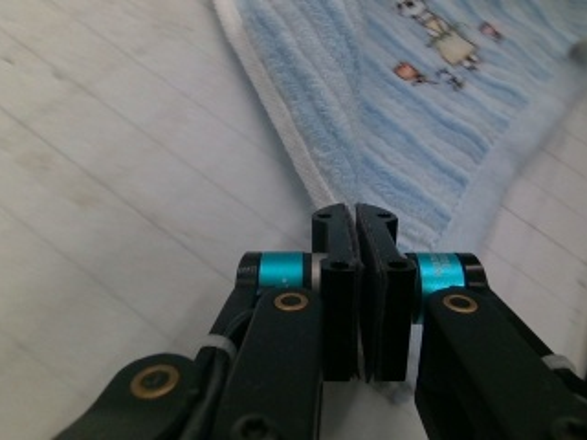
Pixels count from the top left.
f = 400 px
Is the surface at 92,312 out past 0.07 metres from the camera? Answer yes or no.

Yes

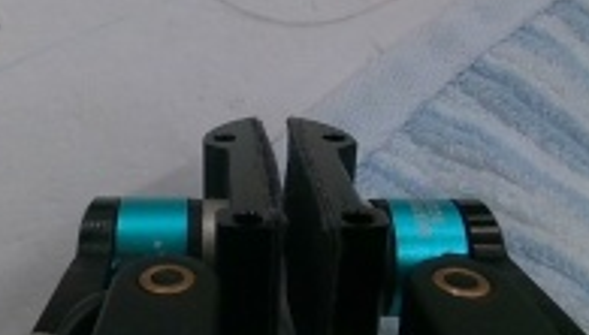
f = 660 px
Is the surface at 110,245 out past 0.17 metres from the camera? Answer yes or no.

No

